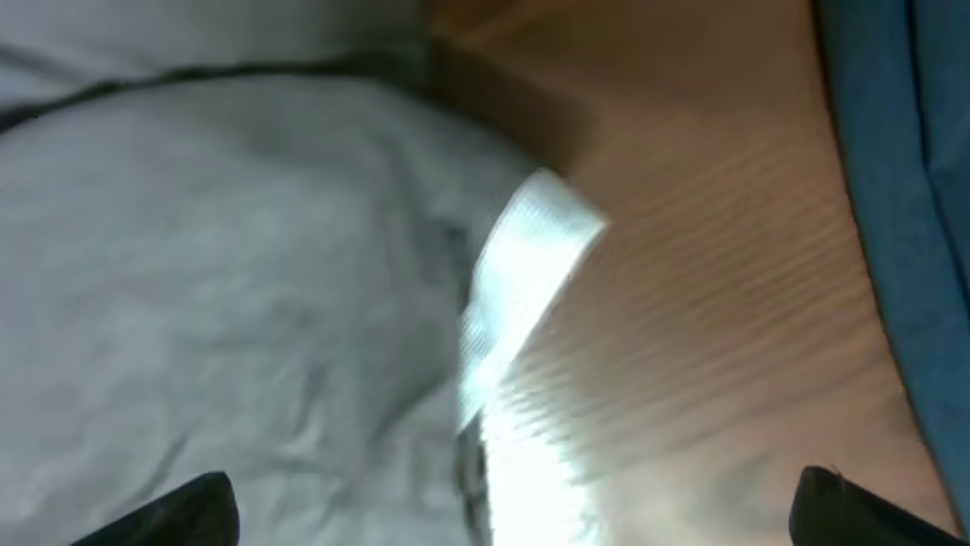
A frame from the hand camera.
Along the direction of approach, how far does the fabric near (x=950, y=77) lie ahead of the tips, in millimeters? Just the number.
117
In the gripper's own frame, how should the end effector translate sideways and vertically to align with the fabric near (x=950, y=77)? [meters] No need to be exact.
0.14 to the right, then 0.07 up
